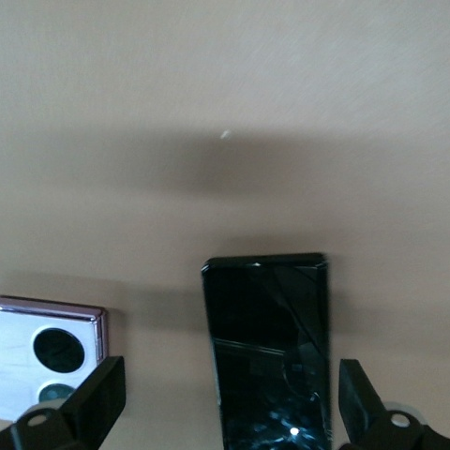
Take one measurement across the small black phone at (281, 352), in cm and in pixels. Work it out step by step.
True size ≈ 6.7 cm
Edges: (213, 354), (328, 351)
Size in the image = √((328 − 213)² + (354 − 351)²) = 115 px
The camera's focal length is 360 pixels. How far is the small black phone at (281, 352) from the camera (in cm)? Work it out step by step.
Distance = focal length × true size ÷ size in the image = 360 × 6.7 ÷ 115 = 21.0 cm
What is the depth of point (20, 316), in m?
0.22
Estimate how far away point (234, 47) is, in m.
0.17
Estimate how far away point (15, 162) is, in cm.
20.1
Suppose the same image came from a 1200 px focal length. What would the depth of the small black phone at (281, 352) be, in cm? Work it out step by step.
Distance = focal length × true size ÷ size in the image = 1200 × 6.7 ÷ 115 = 69.9 cm
